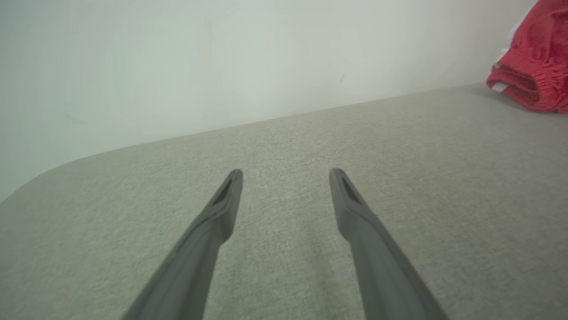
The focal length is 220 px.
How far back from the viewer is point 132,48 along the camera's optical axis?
0.404 m

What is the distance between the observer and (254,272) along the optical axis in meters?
0.147

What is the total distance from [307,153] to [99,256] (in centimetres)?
21.8

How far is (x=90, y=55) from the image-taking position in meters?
0.395

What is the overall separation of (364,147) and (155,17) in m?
0.441

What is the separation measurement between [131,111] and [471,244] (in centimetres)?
59.8

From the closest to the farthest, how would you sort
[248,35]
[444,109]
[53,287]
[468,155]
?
[53,287] < [468,155] < [444,109] < [248,35]

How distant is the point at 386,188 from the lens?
19.0cm

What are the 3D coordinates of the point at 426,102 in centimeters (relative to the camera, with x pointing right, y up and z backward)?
(22.3, 10.5, -33.5)

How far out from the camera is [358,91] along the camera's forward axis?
0.543 metres

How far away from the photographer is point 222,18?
407 millimetres

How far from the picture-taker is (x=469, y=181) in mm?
187

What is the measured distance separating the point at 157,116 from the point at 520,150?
24.01 inches

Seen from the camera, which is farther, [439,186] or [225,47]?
[225,47]

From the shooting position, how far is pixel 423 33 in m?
0.489

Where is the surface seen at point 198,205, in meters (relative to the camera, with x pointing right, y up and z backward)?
(-0.083, -0.034, -0.204)

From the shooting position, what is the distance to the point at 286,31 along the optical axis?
0.439m

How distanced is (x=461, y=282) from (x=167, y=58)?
1.785 feet

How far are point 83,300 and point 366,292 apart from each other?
196 mm

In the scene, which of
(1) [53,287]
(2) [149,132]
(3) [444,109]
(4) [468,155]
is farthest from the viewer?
(2) [149,132]

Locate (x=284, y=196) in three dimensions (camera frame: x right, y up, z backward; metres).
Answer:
(-0.001, -0.025, -0.199)

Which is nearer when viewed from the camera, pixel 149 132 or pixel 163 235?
pixel 163 235

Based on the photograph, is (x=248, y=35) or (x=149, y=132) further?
(x=149, y=132)
